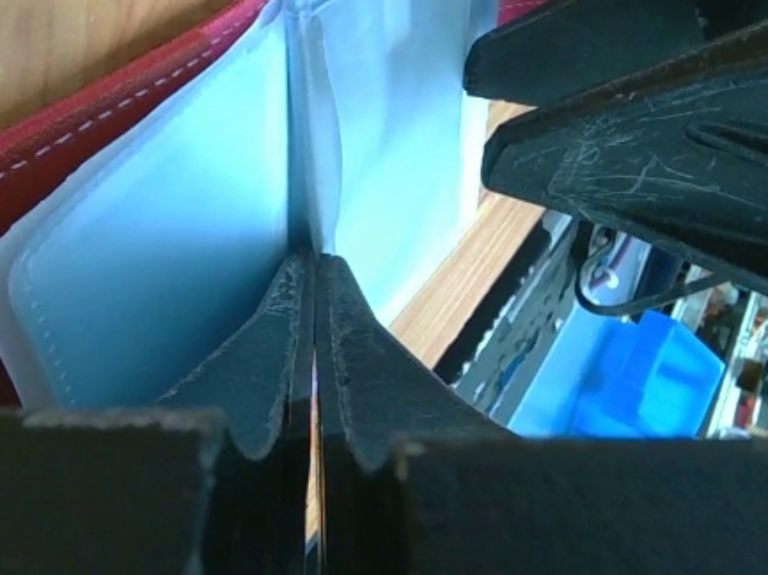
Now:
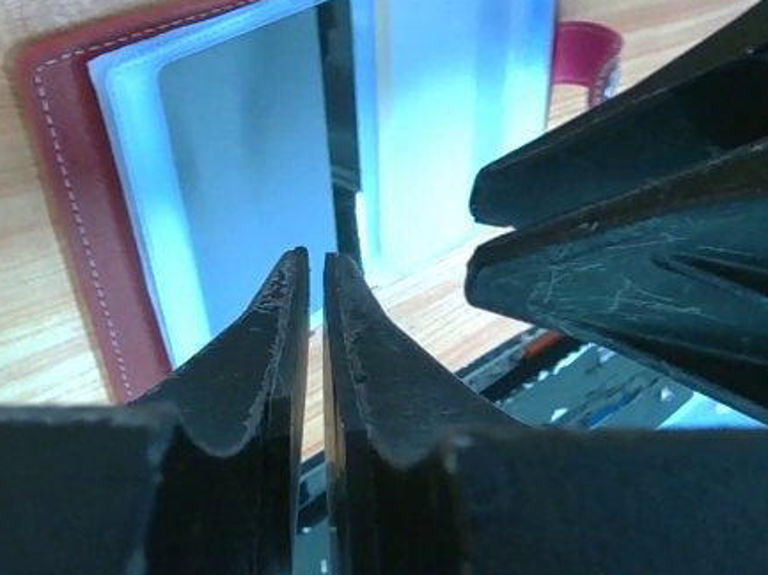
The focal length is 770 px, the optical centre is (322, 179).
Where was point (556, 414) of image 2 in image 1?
[479, 388]
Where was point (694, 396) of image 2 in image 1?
[574, 307]
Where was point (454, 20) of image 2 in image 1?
[392, 75]
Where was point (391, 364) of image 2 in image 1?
on the gripper
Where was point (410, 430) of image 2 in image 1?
on the gripper
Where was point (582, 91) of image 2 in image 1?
hidden
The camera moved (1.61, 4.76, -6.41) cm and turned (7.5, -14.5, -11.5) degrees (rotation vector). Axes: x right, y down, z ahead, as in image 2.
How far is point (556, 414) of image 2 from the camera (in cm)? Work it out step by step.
In image 1: (479, 388)
Lens distortion: small
Corrected for the turn = (479, 388) rotated by (-7.5, 14.5, 11.5) degrees = (647, 577)
Shift in y = 577 - 414 = 163 px
Pixels from centre = 577 - 179 = 398 px
Depth = (focal length * move down - pixels from centre * move ahead) / shift = (770 * 4.76 - 398 * (-6.41)) / 163 = (3665.2 - (-2551.18)) / 163 = 6216.38 / 163 = 38.1 cm
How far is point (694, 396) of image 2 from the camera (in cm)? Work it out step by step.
In image 1: (574, 307)
Lens distortion: small
Corrected for the turn = (574, 307) rotated by (-7.5, 14.5, 11.5) degrees = (780, 515)
Shift in y = 515 - 396 = 119 px
Pixels from centre = 515 - 179 = 336 px
Depth = (focal length * move down - pixels from centre * move ahead) / shift = (770 * 4.76 - 336 * (-6.41)) / 119 = (3665.2 - (-2153.76)) / 119 = 5818.96 / 119 = 48.9 cm
